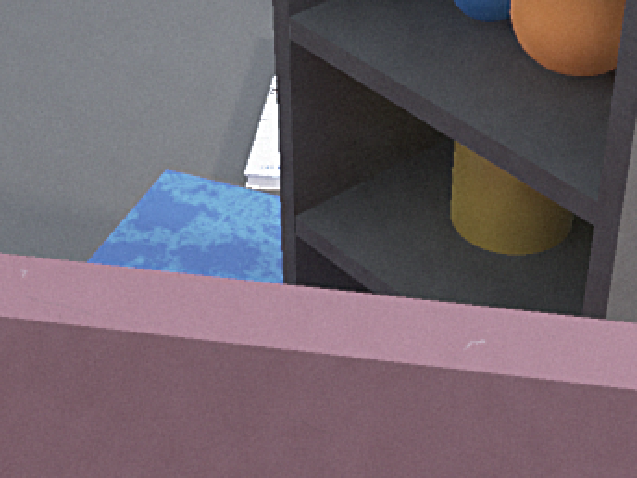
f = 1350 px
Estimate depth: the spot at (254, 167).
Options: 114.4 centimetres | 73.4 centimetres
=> 114.4 centimetres
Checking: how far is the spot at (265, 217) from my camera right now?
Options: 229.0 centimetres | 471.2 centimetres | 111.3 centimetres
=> 111.3 centimetres
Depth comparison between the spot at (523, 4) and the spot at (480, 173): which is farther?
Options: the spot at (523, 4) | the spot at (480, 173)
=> the spot at (480, 173)
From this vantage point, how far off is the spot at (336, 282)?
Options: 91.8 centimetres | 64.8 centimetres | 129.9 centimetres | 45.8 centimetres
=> 91.8 centimetres
